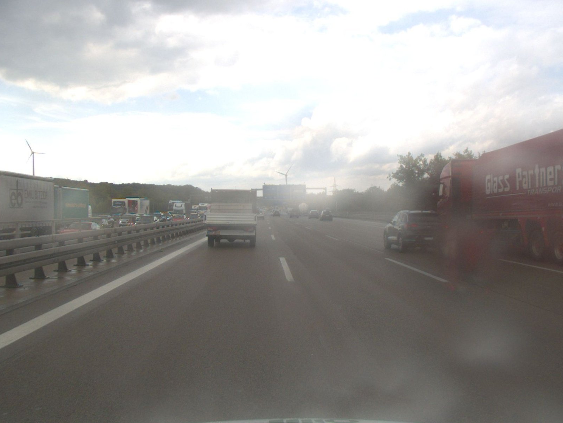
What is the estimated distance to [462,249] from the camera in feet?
73.5

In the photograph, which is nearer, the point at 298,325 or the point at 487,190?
the point at 298,325

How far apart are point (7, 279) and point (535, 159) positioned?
15410 mm

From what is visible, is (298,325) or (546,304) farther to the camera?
(546,304)

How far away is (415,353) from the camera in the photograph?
6.04 metres

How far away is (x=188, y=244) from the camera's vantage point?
24324 mm

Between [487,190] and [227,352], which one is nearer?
[227,352]

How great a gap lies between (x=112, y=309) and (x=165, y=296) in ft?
4.95

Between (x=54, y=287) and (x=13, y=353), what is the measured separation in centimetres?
465

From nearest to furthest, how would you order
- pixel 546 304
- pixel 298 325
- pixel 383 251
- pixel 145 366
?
pixel 145 366 < pixel 298 325 < pixel 546 304 < pixel 383 251

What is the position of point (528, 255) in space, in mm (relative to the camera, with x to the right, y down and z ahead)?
(8341, 1413, 19155)

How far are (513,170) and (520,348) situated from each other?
14.5 m

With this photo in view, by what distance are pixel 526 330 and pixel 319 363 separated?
3239 mm

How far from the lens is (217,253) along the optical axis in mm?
19571

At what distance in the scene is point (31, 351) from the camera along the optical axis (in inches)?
238

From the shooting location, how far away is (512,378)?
523 centimetres

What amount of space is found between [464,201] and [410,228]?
6.88 metres

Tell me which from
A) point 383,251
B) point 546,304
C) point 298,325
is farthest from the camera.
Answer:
point 383,251

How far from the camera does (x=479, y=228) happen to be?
22096 mm

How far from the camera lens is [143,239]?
19.9 meters

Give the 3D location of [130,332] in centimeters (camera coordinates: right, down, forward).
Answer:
(-181, 139, 685)

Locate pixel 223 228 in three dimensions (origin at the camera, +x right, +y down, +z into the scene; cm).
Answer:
(-240, 70, 2363)

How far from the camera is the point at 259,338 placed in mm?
6638
